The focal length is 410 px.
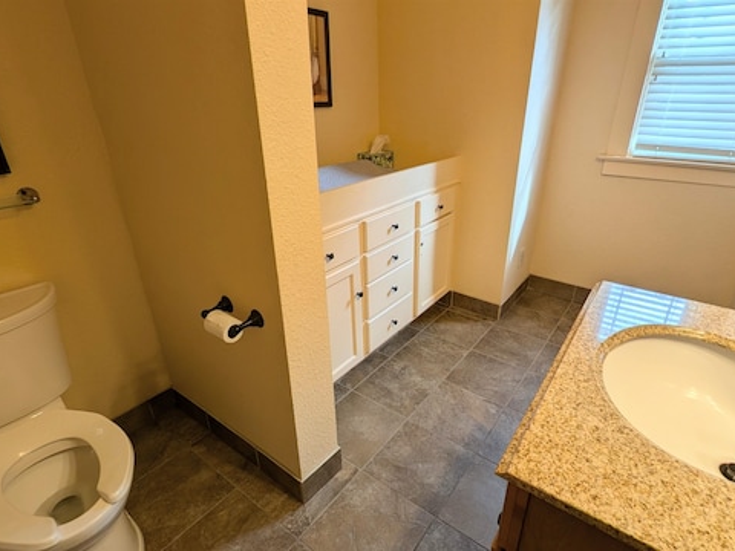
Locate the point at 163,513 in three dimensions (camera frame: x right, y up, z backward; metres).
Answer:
(-0.70, -0.82, -1.44)

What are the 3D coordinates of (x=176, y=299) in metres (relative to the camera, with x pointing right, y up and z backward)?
(-0.69, -0.09, -1.53)

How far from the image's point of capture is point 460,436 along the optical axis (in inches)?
66.9

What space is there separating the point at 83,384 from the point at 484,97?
2.20 m

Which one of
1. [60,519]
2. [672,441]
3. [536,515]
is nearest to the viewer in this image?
[536,515]

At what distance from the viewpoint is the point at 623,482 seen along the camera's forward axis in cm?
60

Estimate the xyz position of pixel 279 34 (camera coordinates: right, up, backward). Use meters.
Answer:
(-0.19, 0.52, -0.90)

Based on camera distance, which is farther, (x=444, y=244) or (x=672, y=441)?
(x=444, y=244)

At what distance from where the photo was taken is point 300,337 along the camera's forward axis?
1232mm

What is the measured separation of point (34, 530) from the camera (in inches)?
39.2

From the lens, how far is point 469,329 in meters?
2.44

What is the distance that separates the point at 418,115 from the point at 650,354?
6.11ft

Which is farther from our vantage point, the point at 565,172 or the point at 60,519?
the point at 565,172

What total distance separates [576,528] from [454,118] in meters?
2.07

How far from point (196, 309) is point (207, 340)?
4.8 inches

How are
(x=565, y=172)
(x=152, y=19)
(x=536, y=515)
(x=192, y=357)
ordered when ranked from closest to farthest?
(x=536, y=515) < (x=152, y=19) < (x=192, y=357) < (x=565, y=172)

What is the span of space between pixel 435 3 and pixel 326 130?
0.84m

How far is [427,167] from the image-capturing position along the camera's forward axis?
2043 mm

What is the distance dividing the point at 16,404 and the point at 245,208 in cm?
94

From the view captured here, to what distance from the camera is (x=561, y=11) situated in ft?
6.54

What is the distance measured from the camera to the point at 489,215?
2314mm

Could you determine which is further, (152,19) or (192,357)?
(192,357)

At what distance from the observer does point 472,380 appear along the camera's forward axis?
2.02 m
